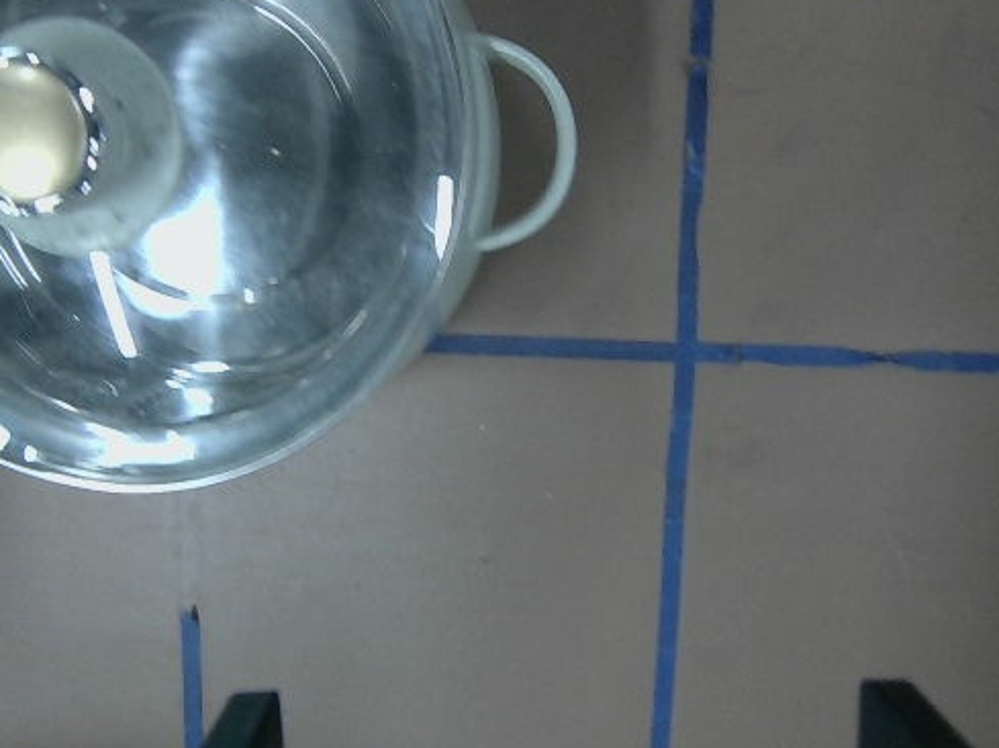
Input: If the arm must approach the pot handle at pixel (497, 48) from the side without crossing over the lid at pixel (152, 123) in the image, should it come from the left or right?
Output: Right.
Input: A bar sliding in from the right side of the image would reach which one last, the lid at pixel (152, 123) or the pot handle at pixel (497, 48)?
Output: The lid.
